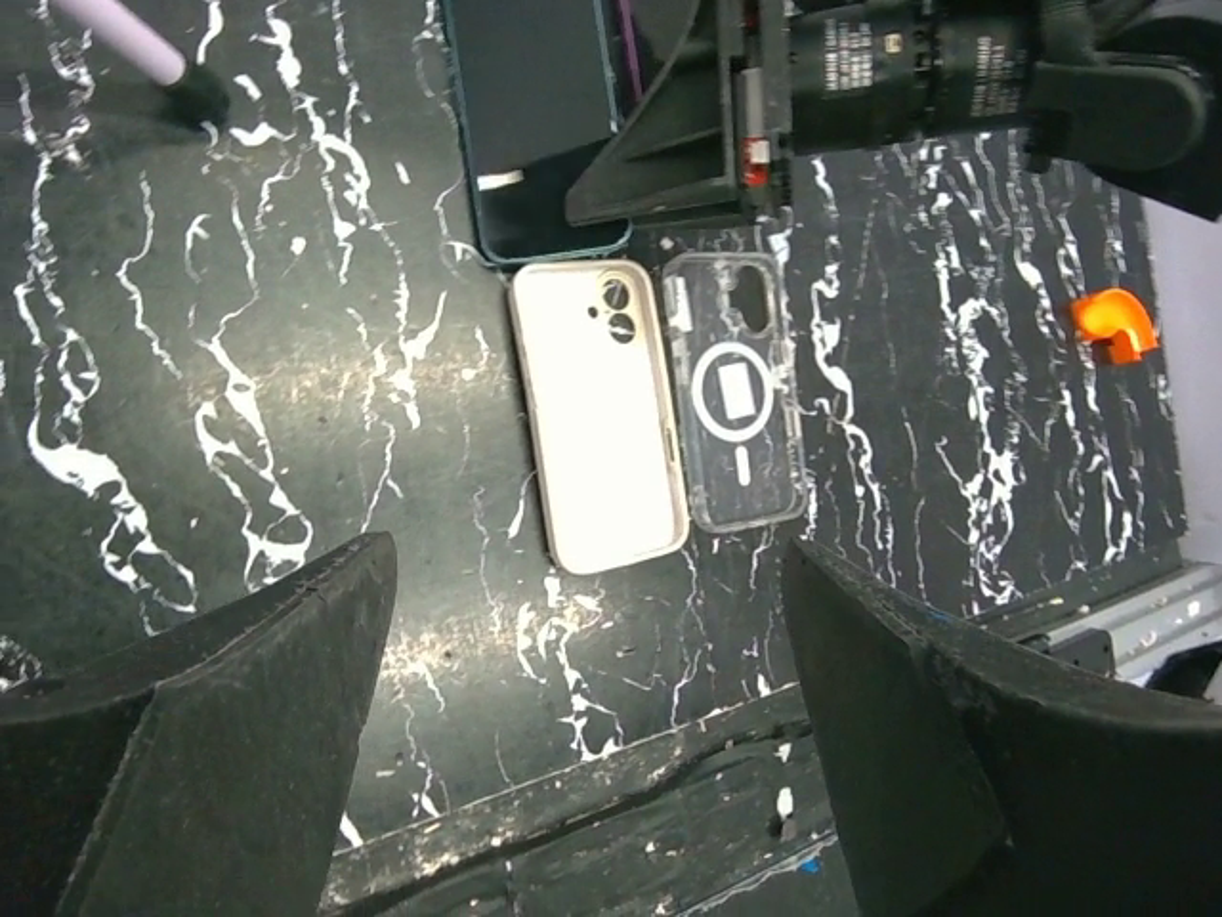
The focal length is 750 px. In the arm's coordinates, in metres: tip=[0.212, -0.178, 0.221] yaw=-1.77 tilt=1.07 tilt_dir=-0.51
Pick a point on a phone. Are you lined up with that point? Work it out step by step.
Phone: pixel (587, 325)
Where the gripper would land if it went straight down: (364, 550)
Gap right in the picture: about 0.103 m
Gap up in the picture: about 0.114 m
Picture right, in the arm's axes = (cos(yaw), sin(yaw)) = (cos(-1.77), sin(-1.77)) = (-0.198, -0.980)
Picture up, in the arm's axes = (-sin(yaw), cos(yaw)) = (0.980, -0.198)
Move = gap right * picture right + gap up * picture up = 0.103 * (-0.198, -0.980) + 0.114 * (0.980, -0.198) = (0.091, -0.124) m
New position = tip + move = (0.212, -0.178) + (0.091, -0.124) = (0.303, -0.302) m
Distance to move = sqrt(0.091^2 + (-0.124)^2) = 0.154 m
Lined up (within 0.02 m)? 0.154 >= 0.02, so no
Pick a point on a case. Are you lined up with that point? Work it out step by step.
Case: pixel (732, 348)
Where the gripper would land if it went straight down: (364, 550)
Gap right in the picture: about 0.194 m
Gap up in the picture: about 0.114 m
Picture right, in the arm's axes = (cos(yaw), sin(yaw)) = (cos(-1.77), sin(-1.77)) = (-0.198, -0.980)
Picture up, in the arm's axes = (-sin(yaw), cos(yaw)) = (0.980, -0.198)
Move = gap right * picture right + gap up * picture up = 0.194 * (-0.198, -0.980) + 0.114 * (0.980, -0.198) = (0.073, -0.213) m
New position = tip + move = (0.212, -0.178) + (0.073, -0.213) = (0.285, -0.391) m
Distance to move = sqrt(0.073^2 + (-0.213)^2) = 0.225 m
Lined up (within 0.02 m)? 0.225 >= 0.02, so no
